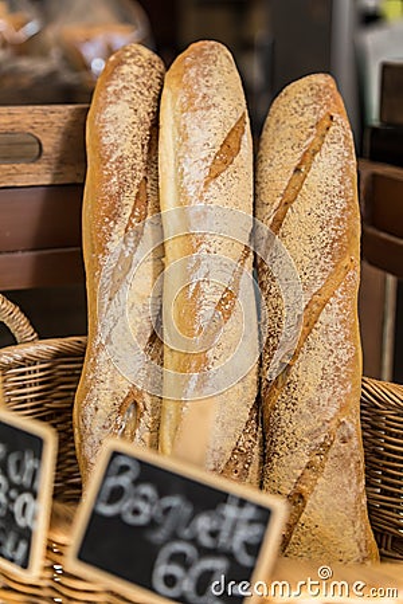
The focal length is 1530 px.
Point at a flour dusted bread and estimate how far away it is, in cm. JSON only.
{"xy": [325, 328], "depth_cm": 116.6}
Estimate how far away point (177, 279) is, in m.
1.168
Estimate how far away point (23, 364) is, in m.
1.240
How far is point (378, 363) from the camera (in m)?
1.488
